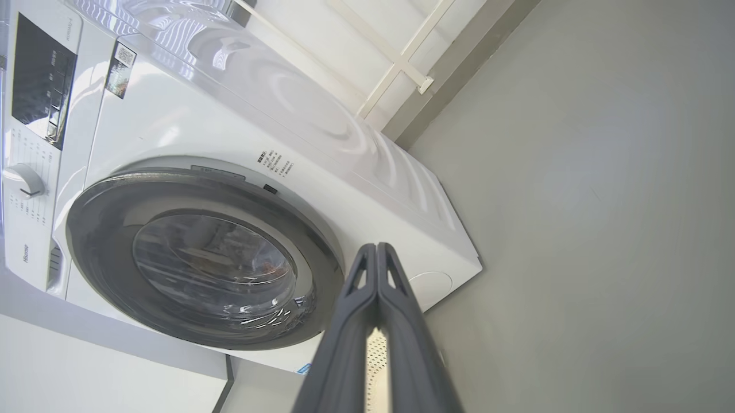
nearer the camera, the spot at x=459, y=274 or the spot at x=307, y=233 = The spot at x=307, y=233
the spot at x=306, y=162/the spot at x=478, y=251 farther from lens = The spot at x=478, y=251
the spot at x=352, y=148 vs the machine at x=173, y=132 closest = The machine at x=173, y=132
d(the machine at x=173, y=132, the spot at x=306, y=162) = 17.6 centimeters
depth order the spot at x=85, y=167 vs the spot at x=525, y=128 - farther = The spot at x=525, y=128
